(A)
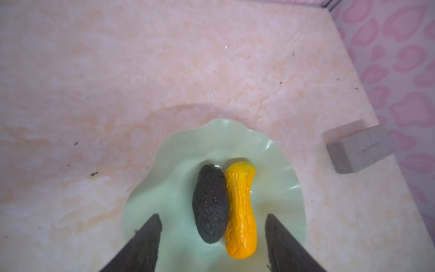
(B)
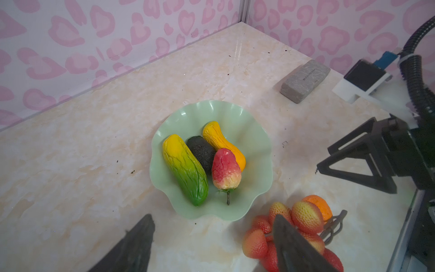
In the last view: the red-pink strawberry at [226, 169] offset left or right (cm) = 2.4 right
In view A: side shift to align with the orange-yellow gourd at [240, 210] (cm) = 3.9 right
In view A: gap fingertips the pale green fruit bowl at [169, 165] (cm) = 10.5
